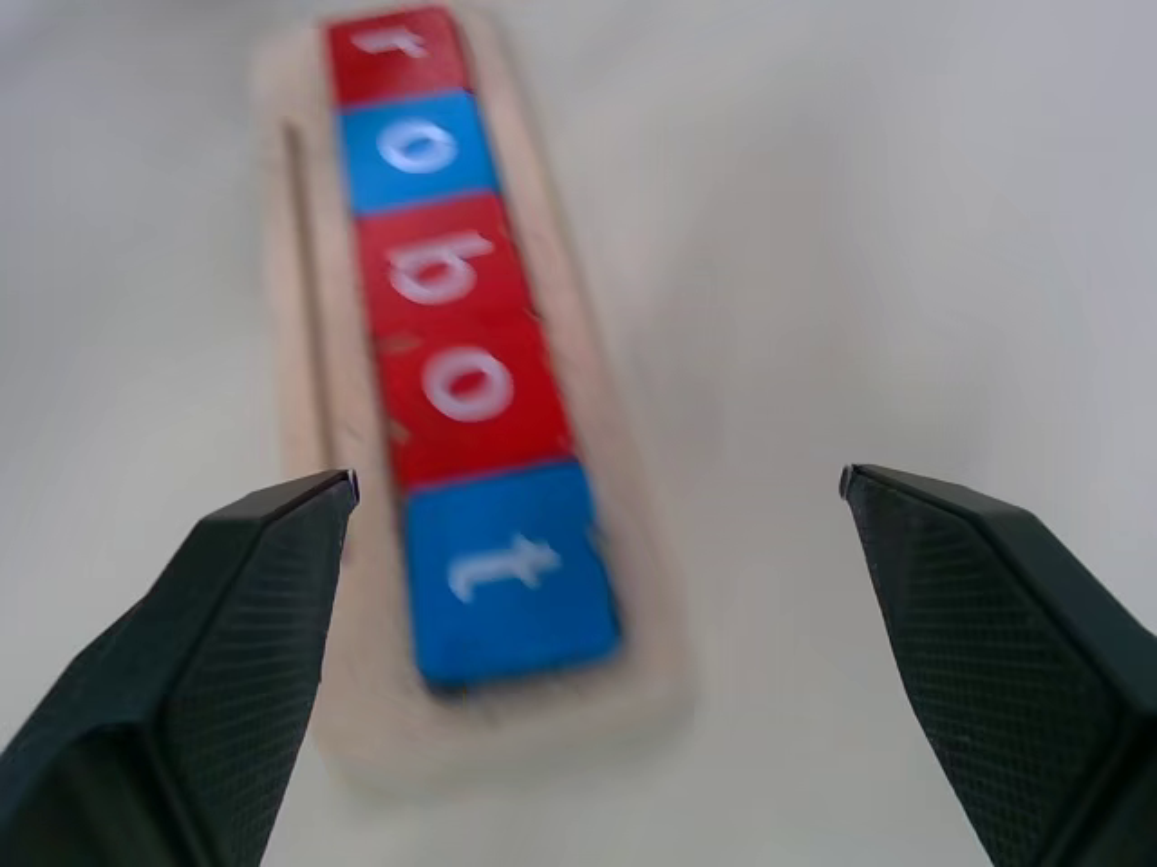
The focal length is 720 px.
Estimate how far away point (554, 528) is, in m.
0.12
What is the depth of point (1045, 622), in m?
0.06
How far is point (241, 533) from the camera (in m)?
0.07
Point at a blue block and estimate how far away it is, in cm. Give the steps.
Location: (508, 573)
Edges: (484, 479), (523, 672)
Apparent size = √((523 - 484)² + (672 - 479)²) = 197 px
Actual size ≈ 3.2 cm
Depth = focal length × actual size / apparent size = 720 × 3.2 / 197 = 11.7 cm
